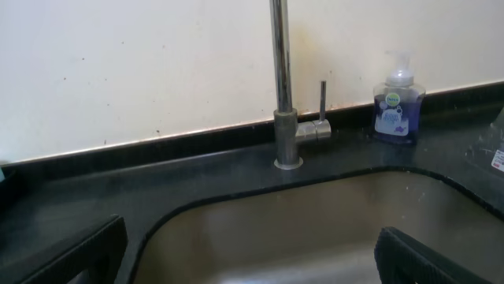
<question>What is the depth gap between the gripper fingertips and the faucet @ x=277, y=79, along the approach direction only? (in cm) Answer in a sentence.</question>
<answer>In the gripper's forward direction, the gap from the tips to the faucet @ x=277, y=79 measures 32.2 centimeters.</answer>
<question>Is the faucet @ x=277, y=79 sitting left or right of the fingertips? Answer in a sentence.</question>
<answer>To reach the faucet @ x=277, y=79, the hand has to go right.</answer>
